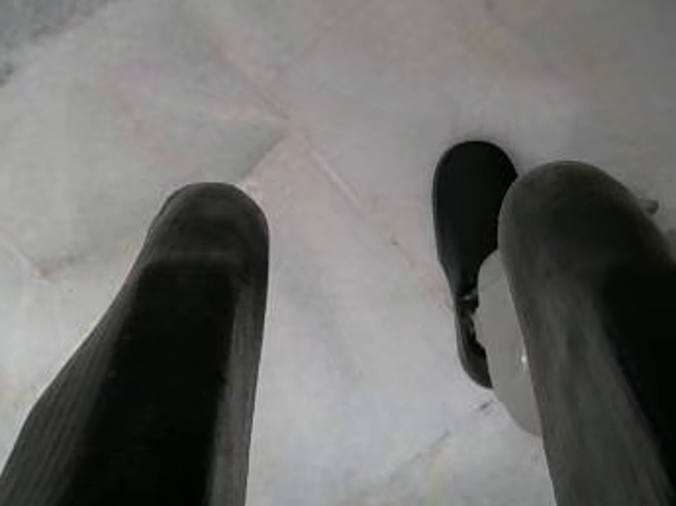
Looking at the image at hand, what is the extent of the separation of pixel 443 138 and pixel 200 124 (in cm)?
19.7

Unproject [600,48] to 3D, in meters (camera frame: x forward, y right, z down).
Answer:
(0.603, 0.203, -0.158)

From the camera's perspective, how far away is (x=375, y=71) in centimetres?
62.4

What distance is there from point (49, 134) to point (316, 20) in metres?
0.243

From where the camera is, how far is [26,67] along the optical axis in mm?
652

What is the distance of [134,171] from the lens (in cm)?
65.8

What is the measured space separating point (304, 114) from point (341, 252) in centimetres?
11.5

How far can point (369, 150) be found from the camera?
635mm

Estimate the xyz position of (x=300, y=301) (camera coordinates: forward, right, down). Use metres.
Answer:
(0.662, -0.031, 0.039)

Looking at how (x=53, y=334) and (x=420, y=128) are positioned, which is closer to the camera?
(x=420, y=128)

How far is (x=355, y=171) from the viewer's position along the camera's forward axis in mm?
639

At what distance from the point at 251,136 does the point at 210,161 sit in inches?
1.58

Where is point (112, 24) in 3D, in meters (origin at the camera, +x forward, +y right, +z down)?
(0.638, -0.185, -0.187)

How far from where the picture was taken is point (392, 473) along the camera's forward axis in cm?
67.9

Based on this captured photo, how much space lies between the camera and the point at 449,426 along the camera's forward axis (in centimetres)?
66.7

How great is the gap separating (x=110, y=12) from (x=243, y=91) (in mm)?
128

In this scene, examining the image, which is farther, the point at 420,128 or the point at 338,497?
the point at 338,497

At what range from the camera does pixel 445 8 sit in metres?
0.609

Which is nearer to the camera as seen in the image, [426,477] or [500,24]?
[500,24]

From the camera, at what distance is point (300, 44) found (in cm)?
62.6

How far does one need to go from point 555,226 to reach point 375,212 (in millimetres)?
553
